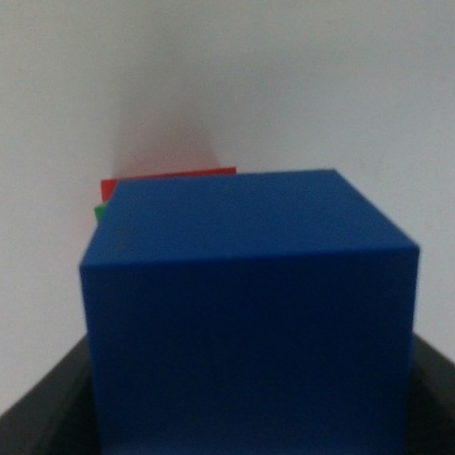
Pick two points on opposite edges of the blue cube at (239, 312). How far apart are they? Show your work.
Physical size ≈ 5.6 cm
Edge pixels: (85, 312), (413, 312)
Size in the image = 413 - 85 = 328 px
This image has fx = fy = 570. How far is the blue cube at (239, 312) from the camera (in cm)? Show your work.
Distance from the camera = focal length × physical size / size in the image = 570 × 5.6 / 328 = 9.7 cm
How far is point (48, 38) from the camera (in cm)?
25.0
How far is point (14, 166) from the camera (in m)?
0.256
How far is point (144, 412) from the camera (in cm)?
10.2
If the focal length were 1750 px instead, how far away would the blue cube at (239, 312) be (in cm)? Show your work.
Distance from the camera = focal length × physical size / size in the image = 1750 × 5.6 / 328 = 29.9 cm
